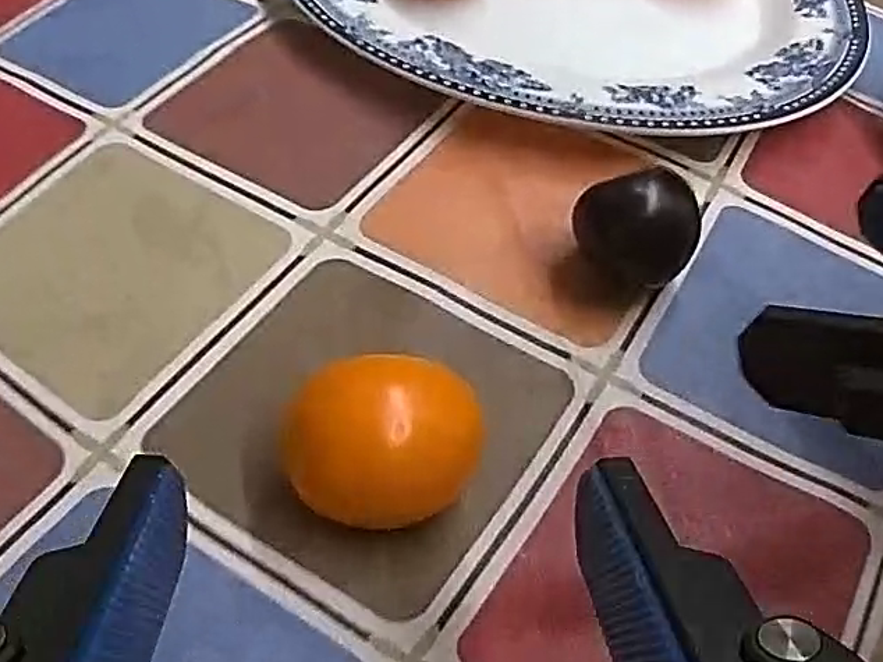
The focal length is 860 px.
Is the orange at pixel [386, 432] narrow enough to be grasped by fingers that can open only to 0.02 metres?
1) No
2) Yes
1
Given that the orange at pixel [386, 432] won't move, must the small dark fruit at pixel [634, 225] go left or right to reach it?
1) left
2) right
1
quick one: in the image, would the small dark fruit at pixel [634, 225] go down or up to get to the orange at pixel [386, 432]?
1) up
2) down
2
